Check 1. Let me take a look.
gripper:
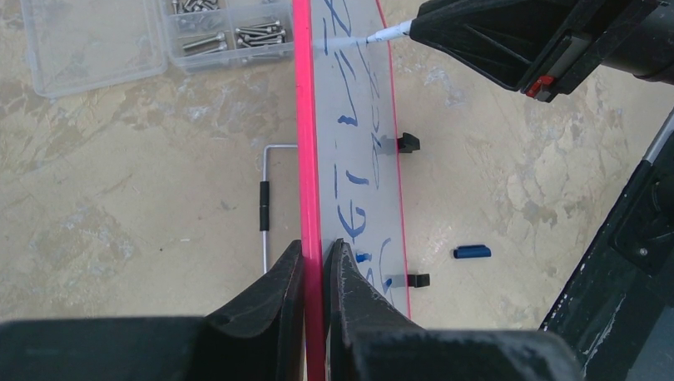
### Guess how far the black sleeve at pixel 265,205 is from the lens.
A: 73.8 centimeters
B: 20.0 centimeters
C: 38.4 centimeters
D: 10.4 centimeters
C

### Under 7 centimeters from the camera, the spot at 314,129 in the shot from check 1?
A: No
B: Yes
A

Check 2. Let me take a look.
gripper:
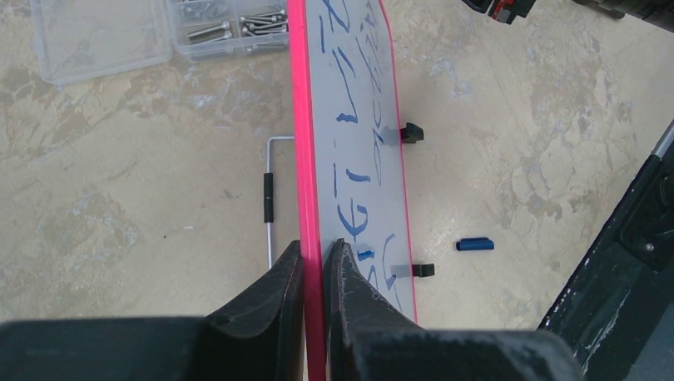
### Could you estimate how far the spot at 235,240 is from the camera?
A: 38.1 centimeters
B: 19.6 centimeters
A

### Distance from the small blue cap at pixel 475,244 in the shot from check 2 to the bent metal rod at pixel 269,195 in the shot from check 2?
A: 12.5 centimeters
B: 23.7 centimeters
B

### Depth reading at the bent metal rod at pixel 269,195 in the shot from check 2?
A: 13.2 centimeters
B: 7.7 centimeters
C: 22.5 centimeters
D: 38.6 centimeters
D

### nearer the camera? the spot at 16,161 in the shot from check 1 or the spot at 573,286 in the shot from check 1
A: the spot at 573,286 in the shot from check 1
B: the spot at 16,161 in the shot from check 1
B

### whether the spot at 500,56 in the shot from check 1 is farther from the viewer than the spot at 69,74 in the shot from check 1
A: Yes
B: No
B

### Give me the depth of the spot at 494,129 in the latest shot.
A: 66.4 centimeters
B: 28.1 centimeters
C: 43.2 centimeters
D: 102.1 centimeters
C

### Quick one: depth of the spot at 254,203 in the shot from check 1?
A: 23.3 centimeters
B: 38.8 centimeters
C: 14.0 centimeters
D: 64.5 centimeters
B

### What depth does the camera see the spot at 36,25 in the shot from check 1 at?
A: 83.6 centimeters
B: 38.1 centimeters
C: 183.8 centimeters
B

